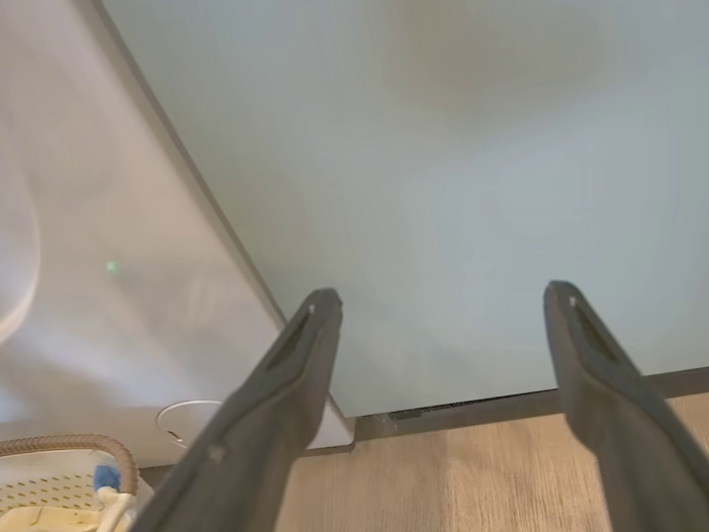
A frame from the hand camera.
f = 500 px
Prompt: Seen from the camera, which is farther off, the pale green cabinet door near (567, 96) or the washing machine near (52, 206)?
Response: washing machine

Prompt: Depth reading at the surface at (527, 327) in inches? Digits only.
Response: 14.5

Prompt: Compute the norm of the vector from the pale green cabinet door near (567, 96) to the surface at (673, 58). Give it in inches. Digits only.
Response: 2.2

Prompt: Which would the camera see as farther away: the surface at (42, 269) or the surface at (673, 58)?
Response: surface at (42, 269)

Prompt: Give me the range from the camera to the surface at (363, 77). Give it in inches. Digits only.
Response: 9.7

Prompt: Which is the far one, the surface at (706, 223) or the surface at (615, 80)?
Response: surface at (706, 223)

